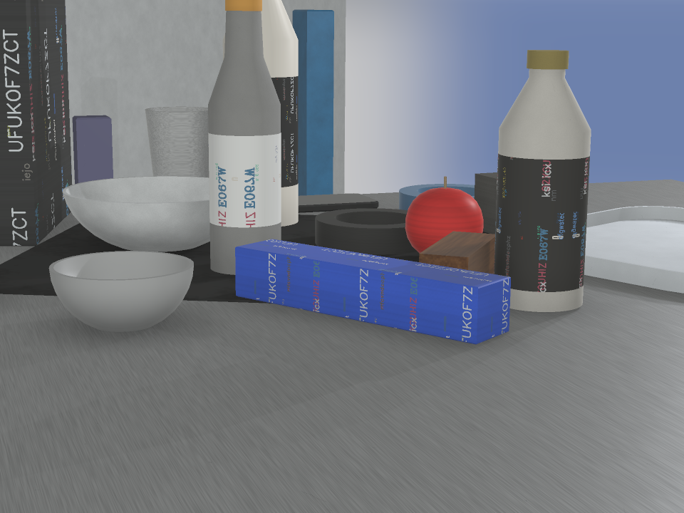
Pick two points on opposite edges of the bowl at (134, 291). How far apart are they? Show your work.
Actual size ≈ 8.8 cm
Opposite edges: (55, 291), (187, 291)
Size in the image = 187 − 55 = 132 px
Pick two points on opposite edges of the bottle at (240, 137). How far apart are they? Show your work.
Actual size ≈ 5.8 cm
Opposite edges: (209, 137), (280, 137)
Size in the image = 280 − 209 = 71 px
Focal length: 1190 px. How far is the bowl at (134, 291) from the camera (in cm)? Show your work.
Depth = focal length × actual size ÷ size in the image = 1190 × 8.8 ÷ 132 = 79.3 cm
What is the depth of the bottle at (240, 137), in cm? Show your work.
Depth = focal length × actual size ÷ size in the image = 1190 × 5.8 ÷ 71 = 97.2 cm
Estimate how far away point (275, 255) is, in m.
0.880
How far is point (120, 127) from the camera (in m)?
4.633
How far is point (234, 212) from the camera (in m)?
0.976
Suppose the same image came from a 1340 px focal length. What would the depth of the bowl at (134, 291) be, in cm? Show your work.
Depth = focal length × actual size ÷ size in the image = 1340 × 8.8 ÷ 132 = 89.3 cm
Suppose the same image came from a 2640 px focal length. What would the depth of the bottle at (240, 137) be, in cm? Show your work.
Depth = focal length × actual size ÷ size in the image = 2640 × 5.8 ÷ 71 = 215.7 cm
